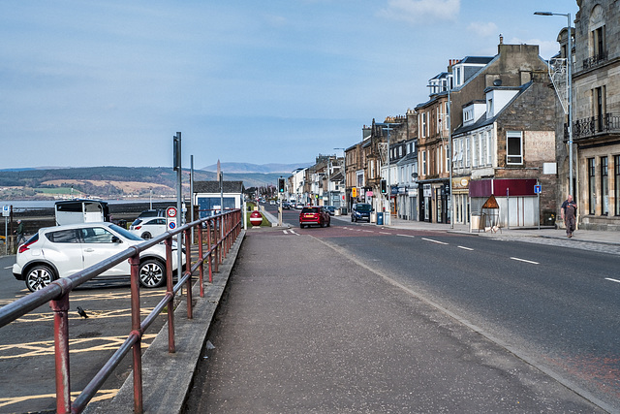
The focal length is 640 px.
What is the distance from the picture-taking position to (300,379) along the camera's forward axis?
5.73 meters

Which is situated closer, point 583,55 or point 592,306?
point 592,306

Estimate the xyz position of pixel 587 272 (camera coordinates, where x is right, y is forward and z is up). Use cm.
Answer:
(622, 1431, -148)

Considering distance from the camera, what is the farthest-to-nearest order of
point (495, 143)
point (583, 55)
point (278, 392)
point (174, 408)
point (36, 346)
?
point (495, 143), point (583, 55), point (36, 346), point (278, 392), point (174, 408)

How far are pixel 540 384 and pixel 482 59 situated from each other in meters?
56.4

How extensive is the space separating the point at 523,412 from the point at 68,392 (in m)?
3.41

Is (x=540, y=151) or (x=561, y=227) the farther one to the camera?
(x=540, y=151)

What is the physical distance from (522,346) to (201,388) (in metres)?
3.64

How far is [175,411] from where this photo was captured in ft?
14.3

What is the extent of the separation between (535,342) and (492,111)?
43679 millimetres

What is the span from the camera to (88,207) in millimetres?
48938

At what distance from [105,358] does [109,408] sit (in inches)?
93.4

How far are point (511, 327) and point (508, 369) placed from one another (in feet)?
7.52

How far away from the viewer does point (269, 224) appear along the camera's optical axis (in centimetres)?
5712

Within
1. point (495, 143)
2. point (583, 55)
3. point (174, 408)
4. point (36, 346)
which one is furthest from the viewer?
point (495, 143)

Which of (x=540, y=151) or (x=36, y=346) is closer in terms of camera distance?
(x=36, y=346)

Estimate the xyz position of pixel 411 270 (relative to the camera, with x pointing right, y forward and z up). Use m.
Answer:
(2.45, 15.45, -1.52)

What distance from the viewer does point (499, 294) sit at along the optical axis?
36.4ft

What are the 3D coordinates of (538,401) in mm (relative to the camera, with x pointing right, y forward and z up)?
(1795, 5023, -1532)

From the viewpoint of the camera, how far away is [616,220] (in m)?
32.0

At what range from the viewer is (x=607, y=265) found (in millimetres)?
16234

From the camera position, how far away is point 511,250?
21.5 meters

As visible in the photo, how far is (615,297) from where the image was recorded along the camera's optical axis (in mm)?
10523
